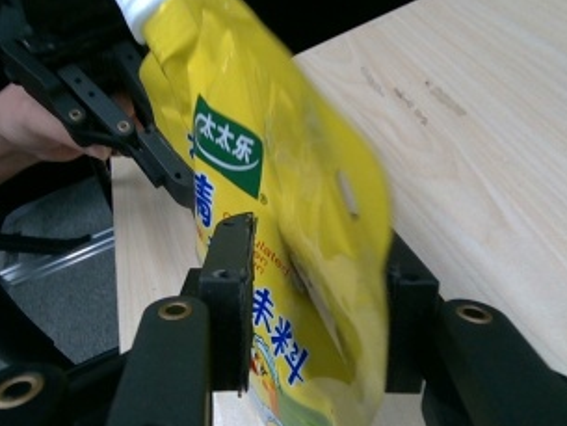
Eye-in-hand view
**Question:** What depth would a depth sensor at the camera report for the spot at (x=212, y=162)?
**Answer:** Roughly 5.0 in.

**Question:** What depth would a depth sensor at the camera report for the spot at (x=515, y=99)?
**Answer:** Roughly 11.9 in.

**Question:** What depth would a depth sensor at the camera report for the spot at (x=25, y=389)?
**Answer:** Roughly 2.2 in.

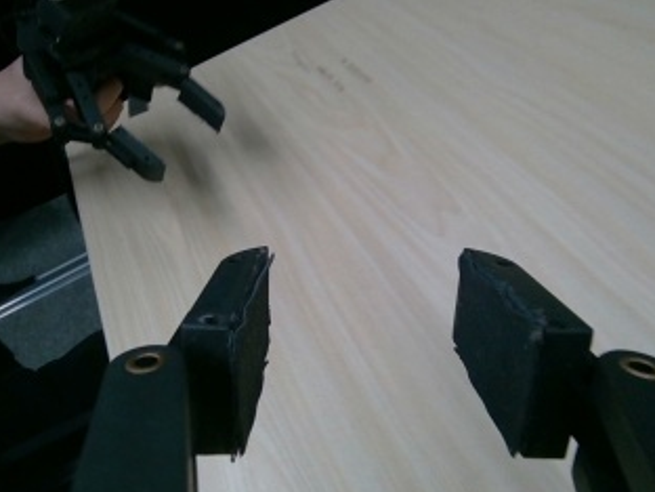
**Question:** What depth would a depth sensor at the camera report for the spot at (x=175, y=177)?
**Answer:** Roughly 16.0 in.

**Question:** What depth would a depth sensor at the camera report for the spot at (x=320, y=434)?
**Answer:** Roughly 9.9 in.

**Question:** What depth would a depth sensor at the camera report for the spot at (x=536, y=341)?
**Answer:** Roughly 2.8 in.

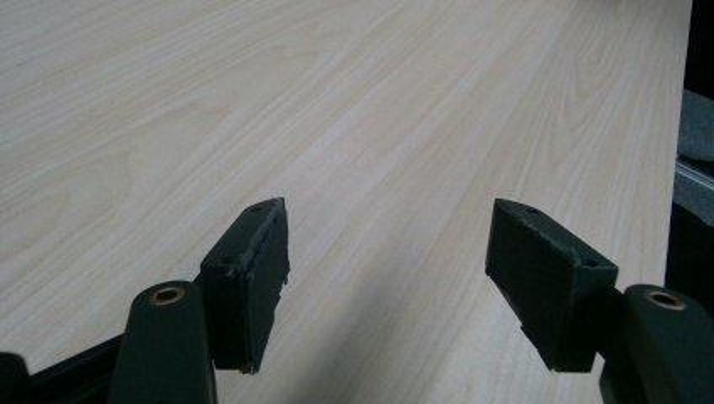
**Question:** What depth would a depth sensor at the camera report for the spot at (x=96, y=135)?
**Answer:** Roughly 7.2 in.

**Question:** What depth would a depth sensor at the camera report for the spot at (x=652, y=174)?
**Answer:** Roughly 9.0 in.

**Question:** What depth would a depth sensor at the camera report for the spot at (x=325, y=73)?
**Answer:** Roughly 9.3 in.

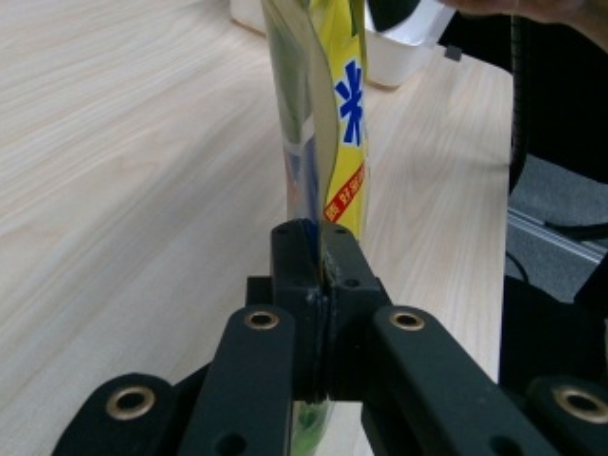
**Question:** What depth would a depth sensor at the camera report for the spot at (x=405, y=282)?
**Answer:** Roughly 10.0 in.

**Question:** What depth would a depth sensor at the camera report for the spot at (x=128, y=200)?
**Answer:** Roughly 9.5 in.

**Question:** What depth would a depth sensor at the camera report for the spot at (x=565, y=185)?
**Answer:** Roughly 67.7 in.

